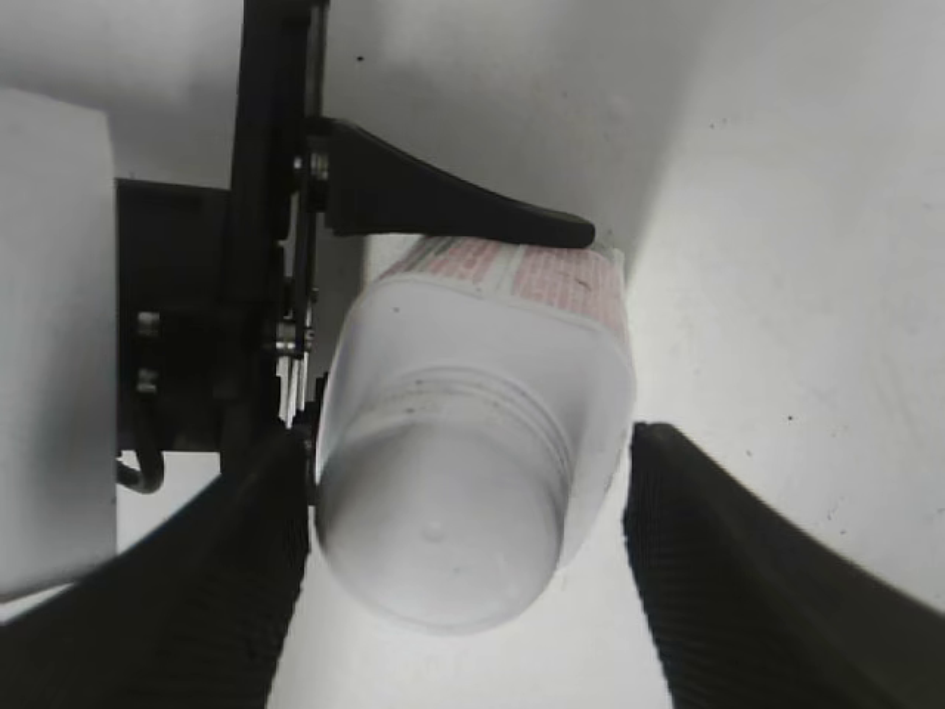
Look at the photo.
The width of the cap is four centimetres.
